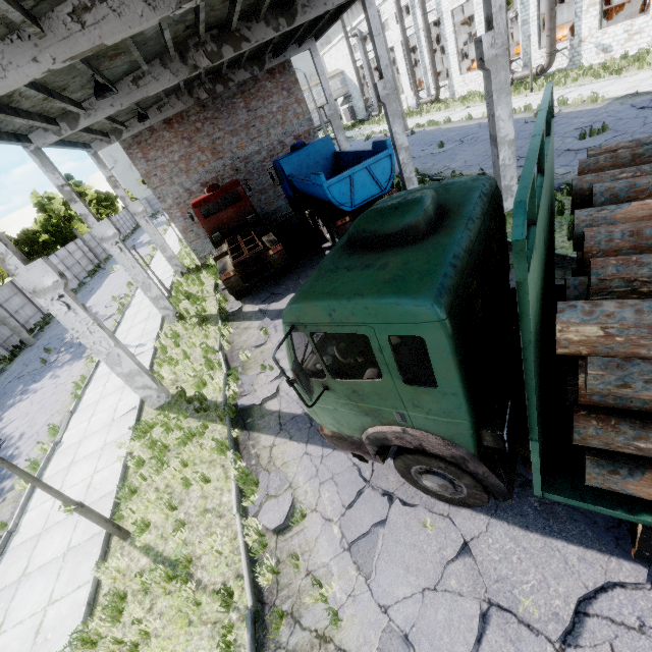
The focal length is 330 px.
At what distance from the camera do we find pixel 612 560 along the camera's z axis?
11.9 feet

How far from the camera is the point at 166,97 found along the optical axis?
17.0 meters

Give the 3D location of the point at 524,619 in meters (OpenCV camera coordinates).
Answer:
(2.14, 3.17, 3.52)

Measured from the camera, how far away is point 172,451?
804 cm

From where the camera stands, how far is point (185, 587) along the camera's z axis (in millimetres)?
5215

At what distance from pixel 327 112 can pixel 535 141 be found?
2076cm

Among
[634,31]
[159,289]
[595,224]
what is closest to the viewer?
[595,224]

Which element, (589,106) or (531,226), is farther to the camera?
(589,106)

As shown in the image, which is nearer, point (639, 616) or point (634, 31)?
point (639, 616)

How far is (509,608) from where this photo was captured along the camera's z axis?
3611 mm

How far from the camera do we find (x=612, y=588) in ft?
11.5

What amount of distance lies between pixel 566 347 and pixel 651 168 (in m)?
2.15

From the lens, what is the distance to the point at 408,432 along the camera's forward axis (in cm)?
370

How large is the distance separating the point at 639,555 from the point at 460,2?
134 feet

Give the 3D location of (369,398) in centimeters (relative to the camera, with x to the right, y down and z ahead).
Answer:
(49, 83, 370)

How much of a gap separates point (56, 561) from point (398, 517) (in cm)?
725

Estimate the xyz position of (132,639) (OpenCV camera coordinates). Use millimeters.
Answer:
(-2868, 4655, 4844)

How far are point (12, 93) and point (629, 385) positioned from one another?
1255cm

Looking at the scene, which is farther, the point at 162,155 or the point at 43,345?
the point at 43,345

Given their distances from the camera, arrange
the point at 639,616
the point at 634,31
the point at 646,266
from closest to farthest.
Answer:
1. the point at 646,266
2. the point at 639,616
3. the point at 634,31

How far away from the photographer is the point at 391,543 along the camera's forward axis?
15.2 ft

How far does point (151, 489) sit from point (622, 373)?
28.0ft

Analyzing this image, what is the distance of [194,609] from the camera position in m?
4.94
